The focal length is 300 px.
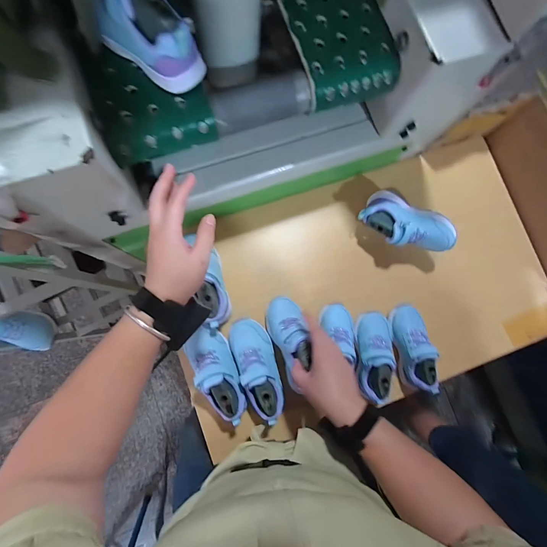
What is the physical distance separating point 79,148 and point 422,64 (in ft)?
1.44

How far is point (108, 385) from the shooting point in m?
0.32

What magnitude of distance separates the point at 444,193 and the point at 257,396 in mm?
676

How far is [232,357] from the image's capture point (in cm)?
56.4

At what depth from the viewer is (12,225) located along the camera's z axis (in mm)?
355

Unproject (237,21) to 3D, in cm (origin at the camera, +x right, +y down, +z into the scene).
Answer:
(-4.8, -34.1, 40.4)

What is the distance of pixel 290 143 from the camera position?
529 mm

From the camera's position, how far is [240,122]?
16.29 inches

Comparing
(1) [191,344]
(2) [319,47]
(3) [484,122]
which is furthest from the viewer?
(3) [484,122]

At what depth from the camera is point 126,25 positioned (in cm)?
33.1

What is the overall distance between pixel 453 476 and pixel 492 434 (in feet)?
4.34

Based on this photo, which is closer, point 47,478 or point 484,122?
point 47,478

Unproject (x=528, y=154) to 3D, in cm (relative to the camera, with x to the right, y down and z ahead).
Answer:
(55.8, -26.2, 65.5)

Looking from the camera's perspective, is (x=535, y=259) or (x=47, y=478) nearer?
(x=47, y=478)

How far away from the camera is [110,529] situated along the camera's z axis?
1.19 m

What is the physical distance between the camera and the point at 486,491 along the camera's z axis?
2.304 ft

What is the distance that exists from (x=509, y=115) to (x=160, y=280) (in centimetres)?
80.6

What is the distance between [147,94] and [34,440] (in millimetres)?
410

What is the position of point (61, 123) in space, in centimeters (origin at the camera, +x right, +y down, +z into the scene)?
(-22.5, -16.0, 31.7)

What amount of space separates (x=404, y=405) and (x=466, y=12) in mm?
1200

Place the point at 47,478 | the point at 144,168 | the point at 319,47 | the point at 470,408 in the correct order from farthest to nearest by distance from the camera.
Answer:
the point at 470,408 → the point at 144,168 → the point at 319,47 → the point at 47,478

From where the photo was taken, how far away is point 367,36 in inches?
16.58

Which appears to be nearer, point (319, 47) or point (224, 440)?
point (319, 47)
